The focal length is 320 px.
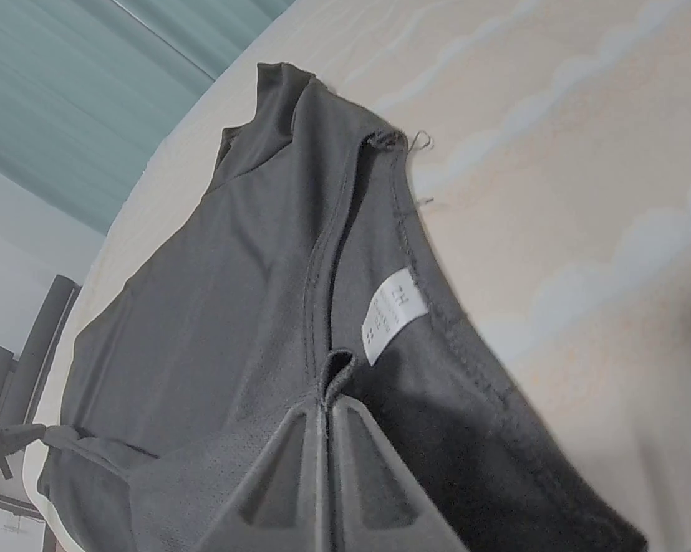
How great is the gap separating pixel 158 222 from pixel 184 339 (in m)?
0.344

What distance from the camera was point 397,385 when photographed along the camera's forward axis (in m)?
0.104

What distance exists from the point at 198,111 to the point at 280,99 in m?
0.846

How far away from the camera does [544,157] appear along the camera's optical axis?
0.103 metres

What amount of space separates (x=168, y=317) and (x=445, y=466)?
246mm

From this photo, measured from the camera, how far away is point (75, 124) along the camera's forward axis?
1409mm

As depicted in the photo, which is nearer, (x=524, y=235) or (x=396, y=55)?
(x=524, y=235)

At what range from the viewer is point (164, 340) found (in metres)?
0.237

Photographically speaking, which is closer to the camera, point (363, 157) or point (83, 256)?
point (363, 157)

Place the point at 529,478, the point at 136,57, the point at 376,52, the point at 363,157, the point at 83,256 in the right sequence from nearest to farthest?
1. the point at 529,478
2. the point at 363,157
3. the point at 376,52
4. the point at 136,57
5. the point at 83,256

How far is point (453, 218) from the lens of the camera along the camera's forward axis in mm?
121

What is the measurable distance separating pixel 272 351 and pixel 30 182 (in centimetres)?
275.2

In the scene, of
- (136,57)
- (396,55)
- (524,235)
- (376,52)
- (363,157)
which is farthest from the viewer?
(136,57)

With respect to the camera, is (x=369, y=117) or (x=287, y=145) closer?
(x=369, y=117)

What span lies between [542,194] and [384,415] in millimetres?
90

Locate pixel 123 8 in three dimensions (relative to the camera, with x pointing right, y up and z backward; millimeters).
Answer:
(-1034, 1232, -980)

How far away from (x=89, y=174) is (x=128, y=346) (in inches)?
86.52

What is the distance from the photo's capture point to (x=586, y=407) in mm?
69

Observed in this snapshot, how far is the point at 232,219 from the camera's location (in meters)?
0.247

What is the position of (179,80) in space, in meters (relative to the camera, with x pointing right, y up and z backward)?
(-0.855, 1.000, -1.345)

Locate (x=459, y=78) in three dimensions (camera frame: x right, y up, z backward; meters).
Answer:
(0.063, 0.104, -0.149)

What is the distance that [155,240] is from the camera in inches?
16.59

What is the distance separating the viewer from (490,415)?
83mm
